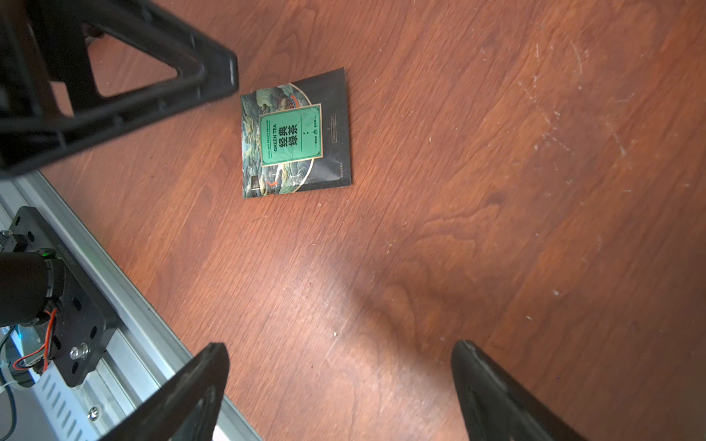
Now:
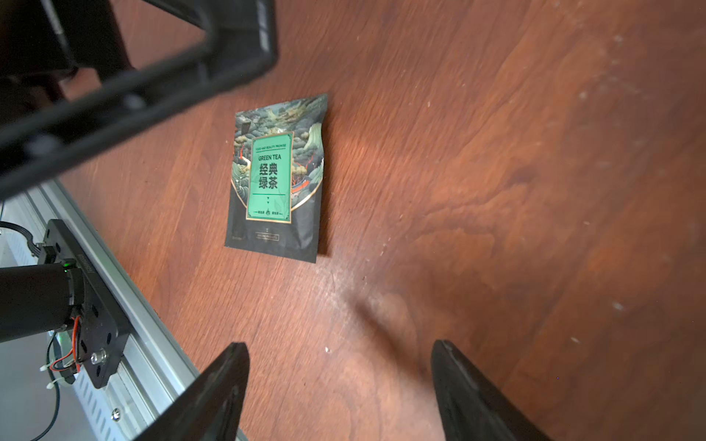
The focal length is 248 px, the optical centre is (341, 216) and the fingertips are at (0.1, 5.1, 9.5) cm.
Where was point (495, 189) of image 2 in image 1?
[476, 206]
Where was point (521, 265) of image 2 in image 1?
[494, 263]
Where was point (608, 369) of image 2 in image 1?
[549, 337]
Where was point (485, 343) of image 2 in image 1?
[466, 323]
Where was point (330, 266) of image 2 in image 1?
[341, 262]
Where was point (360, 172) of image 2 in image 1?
[373, 186]
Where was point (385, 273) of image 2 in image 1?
[390, 268]
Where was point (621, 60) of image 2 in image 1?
[559, 128]
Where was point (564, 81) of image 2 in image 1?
[524, 136]
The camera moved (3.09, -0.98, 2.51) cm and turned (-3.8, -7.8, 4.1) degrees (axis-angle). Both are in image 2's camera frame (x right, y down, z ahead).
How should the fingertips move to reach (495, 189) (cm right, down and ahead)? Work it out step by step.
Same point in image 1: (476, 206)
Lens distortion: small
With the camera's turn undone = (476, 206) rotated by (3.8, 7.8, -4.1) degrees = (523, 176)
Parallax in x = 523 − 495 = 28 px
Pixels from centre = 523 − 341 = 182 px
Depth = (focal length × move right − pixels from centre × move ahead) ÷ parallax = (248 × 3.09 − 182 × 2.51) ÷ 28 = (766.32 − 456.82) ÷ 28 = 309.5 ÷ 28 = 11.1 cm
Right of the camera = (x − centre x) × depth ÷ focal length = (495 − 341) × 11.1 ÷ 248 = 6.9 cm
Down from the camera = (y − centre y) × depth ÷ focal length = (189 − 216) × 11.1 ÷ 248 = -1.2 cm
From the fingertips = (right, down, depth) − fingertips = (6.9, -1.2, 11.1) − (0.1, 5.1, 9.5) = (6.8, -6.3, 1.6) cm
Would closing now pinch that exact spot? no
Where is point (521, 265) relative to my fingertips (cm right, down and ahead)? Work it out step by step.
Same point in image 1: (494, 263)
Lens distortion: small
With the camera's turn undone = (494, 263) rotated by (3.8, 7.8, -4.1) degrees = (546, 237)
Parallax in y = 237 − 265 = -28 px
Pixels from centre = 237 − 216 = 21 px
Depth = (focal length × move down − pixels from centre × move ahead) ÷ parallax = (248 × (-0.98) − 21 × 2.51) ÷ (-28) = (-243.04 − 52.71) ÷ (-28) = -295.75 ÷ (-28) = 10.6 cm
Right of the camera ≈ 7.8 cm
Down from the camera ≈ 1.9 cm
From the fingertips = (right, down, depth) − fingertips = (7.8, 1.9, 10.6) − (0.1, 5.1, 9.5) = (7.7, -3.2, 1.1) cm
Would closing now pinch that exact spot? no
